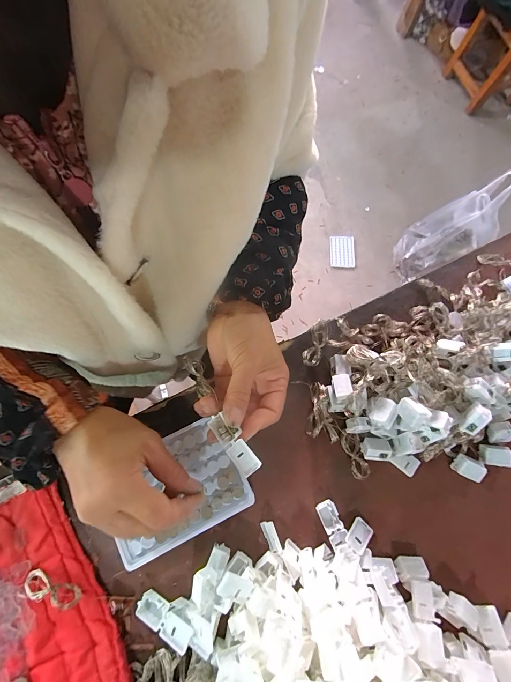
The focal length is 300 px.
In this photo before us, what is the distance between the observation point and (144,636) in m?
0.271

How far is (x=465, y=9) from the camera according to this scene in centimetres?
120.2

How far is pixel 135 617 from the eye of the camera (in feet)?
0.897

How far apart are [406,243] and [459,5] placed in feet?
4.050

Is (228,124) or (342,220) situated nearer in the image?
(228,124)

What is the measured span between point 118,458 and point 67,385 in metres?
0.080

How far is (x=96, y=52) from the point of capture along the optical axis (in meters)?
0.135

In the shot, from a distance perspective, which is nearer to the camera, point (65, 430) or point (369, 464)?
point (65, 430)

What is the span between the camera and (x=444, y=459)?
32.3cm

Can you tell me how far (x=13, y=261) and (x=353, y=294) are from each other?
1.097 m

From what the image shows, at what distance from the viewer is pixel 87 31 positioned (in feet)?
0.430

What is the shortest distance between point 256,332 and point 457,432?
21.7 centimetres

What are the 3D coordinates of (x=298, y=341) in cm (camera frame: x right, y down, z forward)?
(4.9, 0.1, 34.8)

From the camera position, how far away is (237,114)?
7.20 inches

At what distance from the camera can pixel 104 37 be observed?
131 mm

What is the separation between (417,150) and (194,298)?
1.539 meters

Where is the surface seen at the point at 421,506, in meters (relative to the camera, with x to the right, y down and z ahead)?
(0.172, 0.172, 0.314)

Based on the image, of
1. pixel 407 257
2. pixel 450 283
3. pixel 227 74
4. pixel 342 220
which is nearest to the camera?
pixel 227 74

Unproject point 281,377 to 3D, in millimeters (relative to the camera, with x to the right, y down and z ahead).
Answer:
(25, 35, 288)

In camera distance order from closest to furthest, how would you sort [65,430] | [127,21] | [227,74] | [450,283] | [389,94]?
[127,21], [227,74], [65,430], [450,283], [389,94]

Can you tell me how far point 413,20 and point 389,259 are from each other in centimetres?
121.8

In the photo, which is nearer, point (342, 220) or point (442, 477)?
point (442, 477)

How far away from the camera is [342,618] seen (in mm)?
246
